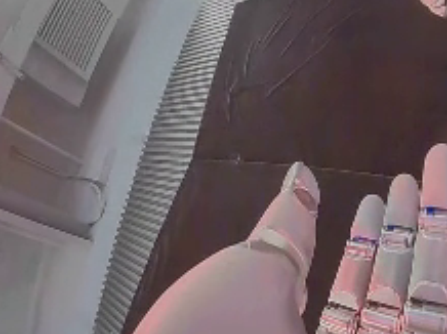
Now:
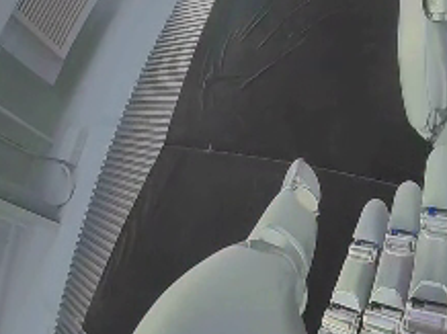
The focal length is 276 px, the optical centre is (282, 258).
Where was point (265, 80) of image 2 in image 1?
[291, 87]
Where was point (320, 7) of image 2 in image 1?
[342, 7]
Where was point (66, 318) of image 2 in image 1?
[101, 333]
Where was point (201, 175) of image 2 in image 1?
[232, 186]
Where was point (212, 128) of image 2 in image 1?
[240, 138]
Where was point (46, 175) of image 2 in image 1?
[76, 195]
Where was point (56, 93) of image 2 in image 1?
[82, 114]
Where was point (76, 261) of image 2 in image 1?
[110, 277]
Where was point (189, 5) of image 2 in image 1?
[209, 17]
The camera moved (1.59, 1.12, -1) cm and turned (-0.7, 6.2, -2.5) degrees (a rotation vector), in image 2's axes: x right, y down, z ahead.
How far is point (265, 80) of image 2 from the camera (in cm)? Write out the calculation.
In image 1: (291, 87)
Lens distortion: too large to triangulate
Estimated depth ≈ 91.5 cm
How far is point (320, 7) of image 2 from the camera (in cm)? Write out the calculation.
In image 1: (342, 7)
Lens distortion: too large to triangulate
Estimated depth ≈ 89.5 cm
